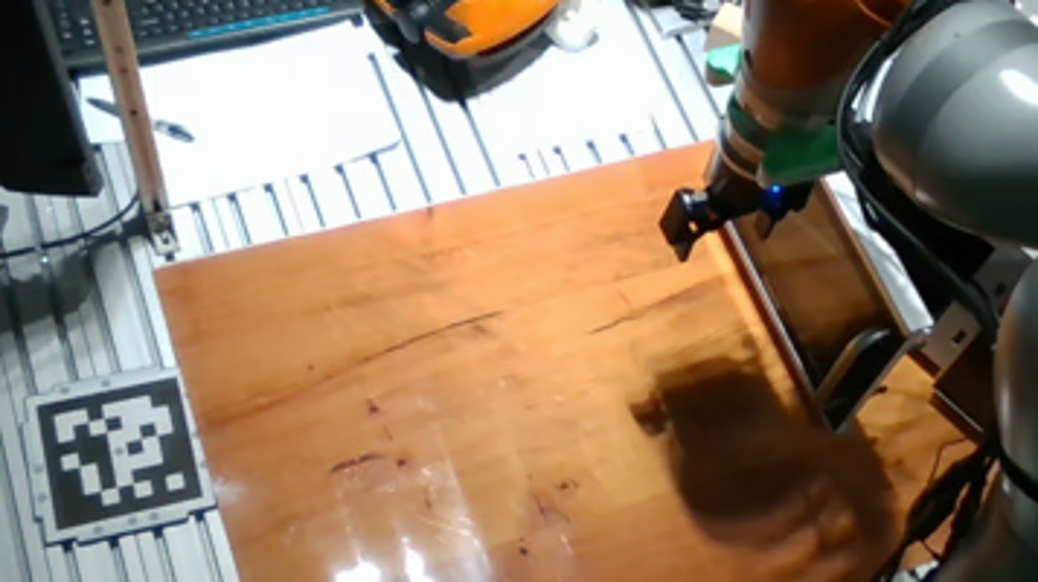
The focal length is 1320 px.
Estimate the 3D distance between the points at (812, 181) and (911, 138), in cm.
39.3
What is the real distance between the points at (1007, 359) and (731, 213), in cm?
52.0
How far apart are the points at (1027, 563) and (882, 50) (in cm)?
40.0
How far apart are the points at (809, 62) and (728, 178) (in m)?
0.206
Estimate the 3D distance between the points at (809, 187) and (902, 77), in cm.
39.4
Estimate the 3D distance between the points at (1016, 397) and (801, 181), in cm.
54.9
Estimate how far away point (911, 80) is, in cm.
86.9
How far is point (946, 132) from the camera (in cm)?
84.1
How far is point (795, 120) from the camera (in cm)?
109.3
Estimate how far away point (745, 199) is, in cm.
121.2
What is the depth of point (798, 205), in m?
1.297
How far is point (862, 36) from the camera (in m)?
0.981
